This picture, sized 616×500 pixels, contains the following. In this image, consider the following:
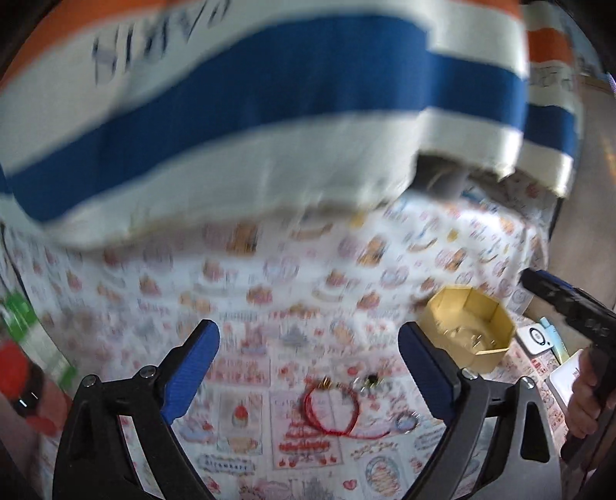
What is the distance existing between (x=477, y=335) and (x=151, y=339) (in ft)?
1.27

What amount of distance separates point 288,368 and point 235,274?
0.11m

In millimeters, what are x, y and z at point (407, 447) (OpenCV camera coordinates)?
(82, 154, 131)

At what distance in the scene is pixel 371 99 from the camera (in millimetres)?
95

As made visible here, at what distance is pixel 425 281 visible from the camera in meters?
0.28

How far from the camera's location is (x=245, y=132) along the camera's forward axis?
105mm

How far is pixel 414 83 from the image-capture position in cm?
9.4

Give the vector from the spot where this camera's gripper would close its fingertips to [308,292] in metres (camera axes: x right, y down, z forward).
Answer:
(0.002, 0.005, 0.129)

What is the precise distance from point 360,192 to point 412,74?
0.08 metres

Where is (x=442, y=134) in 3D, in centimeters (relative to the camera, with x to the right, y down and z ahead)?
(12.9, -11.6, 17.6)

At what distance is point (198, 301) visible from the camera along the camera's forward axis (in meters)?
0.24

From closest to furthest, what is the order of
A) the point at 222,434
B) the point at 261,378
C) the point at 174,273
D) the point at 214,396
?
1. the point at 222,434
2. the point at 214,396
3. the point at 261,378
4. the point at 174,273

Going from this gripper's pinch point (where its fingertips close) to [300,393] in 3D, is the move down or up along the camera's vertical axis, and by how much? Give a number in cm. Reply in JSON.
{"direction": "down", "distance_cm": 8.3}

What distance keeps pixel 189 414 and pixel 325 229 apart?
0.20 metres

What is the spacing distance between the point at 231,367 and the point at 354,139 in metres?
0.20

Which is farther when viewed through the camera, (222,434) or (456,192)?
(456,192)

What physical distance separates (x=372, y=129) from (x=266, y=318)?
0.22 m

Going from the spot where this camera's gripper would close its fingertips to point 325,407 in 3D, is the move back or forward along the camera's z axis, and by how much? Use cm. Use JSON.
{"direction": "forward", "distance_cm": 3.8}

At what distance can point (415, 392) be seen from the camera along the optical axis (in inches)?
7.10

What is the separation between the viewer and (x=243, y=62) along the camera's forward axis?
0.09 m

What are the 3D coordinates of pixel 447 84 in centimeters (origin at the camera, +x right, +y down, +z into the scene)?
(13.2, -16.2, 14.8)

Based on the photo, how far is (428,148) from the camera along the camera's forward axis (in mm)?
188

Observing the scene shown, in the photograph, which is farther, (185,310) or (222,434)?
(185,310)

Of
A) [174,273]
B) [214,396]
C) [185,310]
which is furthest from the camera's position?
[185,310]

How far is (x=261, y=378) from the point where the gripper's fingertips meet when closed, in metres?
0.10

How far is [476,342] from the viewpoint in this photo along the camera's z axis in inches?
8.90
